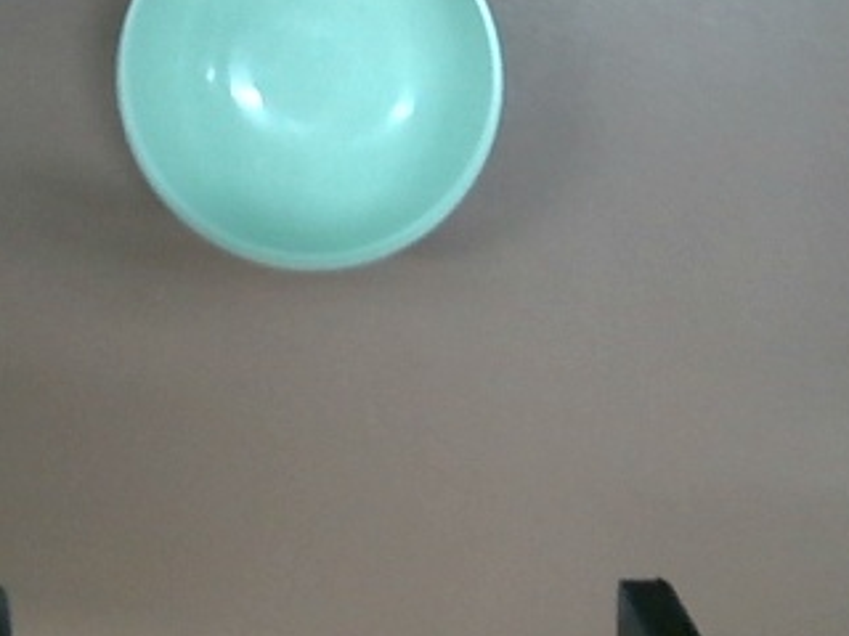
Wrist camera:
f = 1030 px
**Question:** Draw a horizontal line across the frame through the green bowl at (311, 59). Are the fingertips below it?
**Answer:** Yes

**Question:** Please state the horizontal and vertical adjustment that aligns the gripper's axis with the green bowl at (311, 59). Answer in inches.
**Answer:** Left: 0.6in; up: 3.7in

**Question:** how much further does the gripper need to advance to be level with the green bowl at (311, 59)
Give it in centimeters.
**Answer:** About 24.6cm

